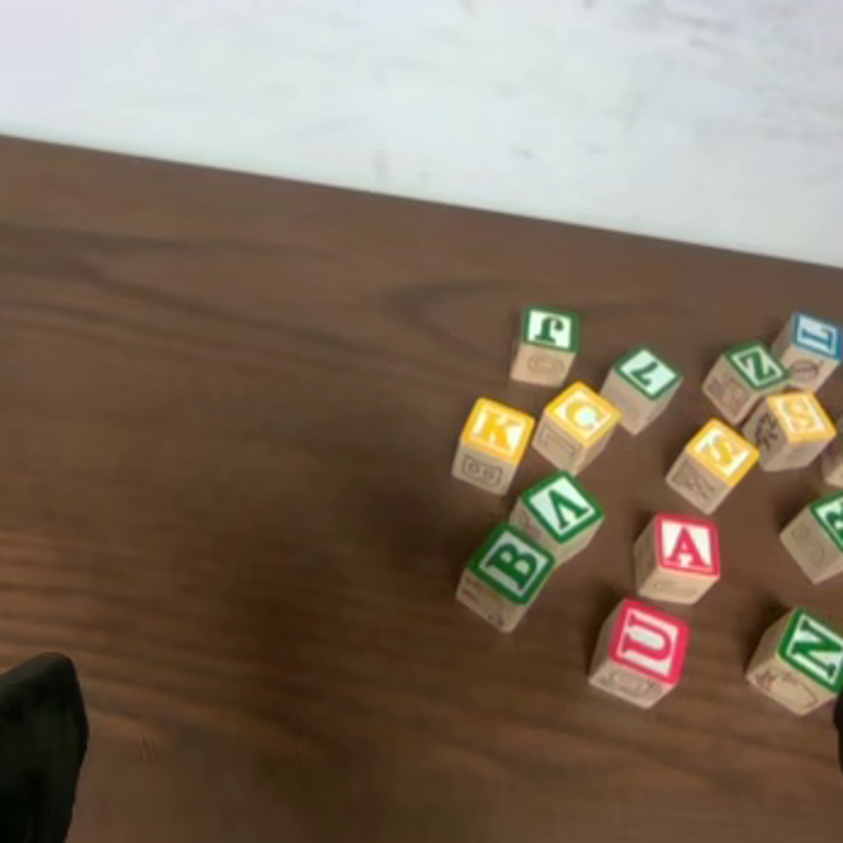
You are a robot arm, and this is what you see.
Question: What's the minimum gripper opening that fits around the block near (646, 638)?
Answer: 35 mm

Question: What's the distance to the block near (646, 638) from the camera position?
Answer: 327 mm

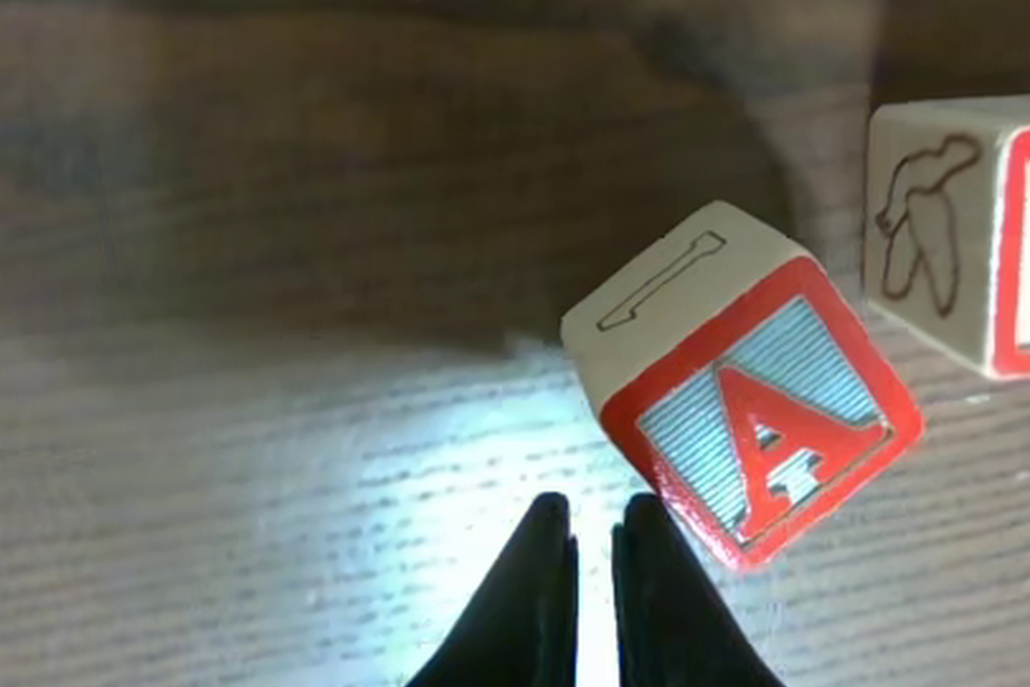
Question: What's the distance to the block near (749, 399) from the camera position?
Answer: 95 mm

